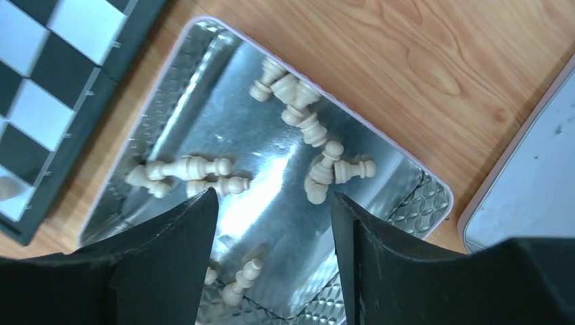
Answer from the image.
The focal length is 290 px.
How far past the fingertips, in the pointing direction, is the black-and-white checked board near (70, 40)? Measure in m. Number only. 0.088
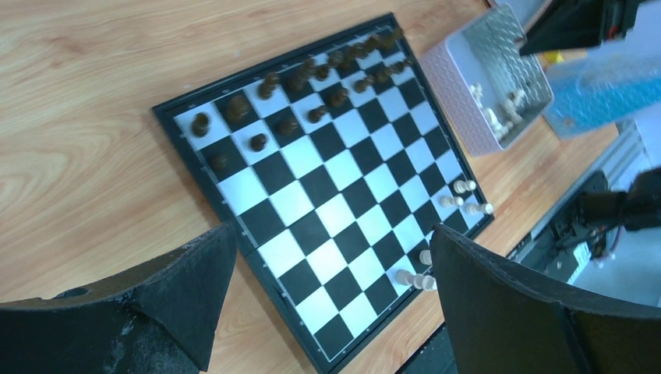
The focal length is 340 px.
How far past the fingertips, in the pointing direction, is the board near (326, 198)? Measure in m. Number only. 0.142
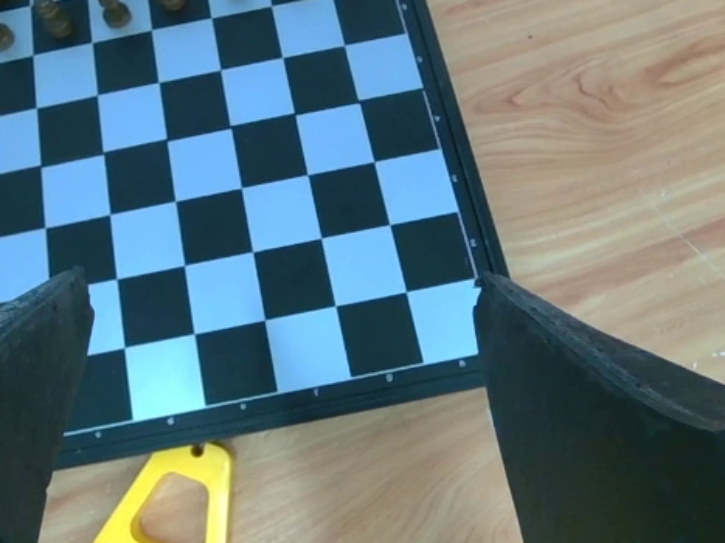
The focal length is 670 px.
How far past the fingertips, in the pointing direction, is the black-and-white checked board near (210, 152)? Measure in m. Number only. 0.171
